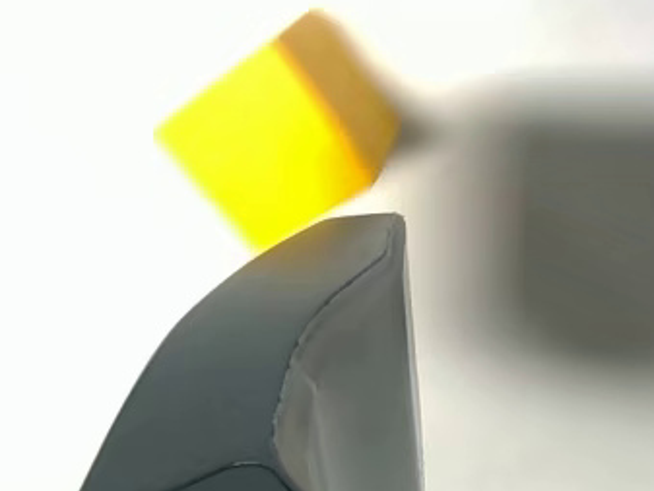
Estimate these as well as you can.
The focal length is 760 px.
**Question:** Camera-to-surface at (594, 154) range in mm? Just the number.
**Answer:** 205

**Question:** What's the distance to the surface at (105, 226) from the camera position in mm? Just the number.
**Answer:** 254

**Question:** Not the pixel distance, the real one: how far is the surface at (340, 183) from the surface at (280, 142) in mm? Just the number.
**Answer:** 17

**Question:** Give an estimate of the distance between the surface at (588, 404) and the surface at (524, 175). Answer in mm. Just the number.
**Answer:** 85

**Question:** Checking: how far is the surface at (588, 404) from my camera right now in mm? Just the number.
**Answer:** 244

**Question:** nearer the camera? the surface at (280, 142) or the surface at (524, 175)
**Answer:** surface at (280, 142)

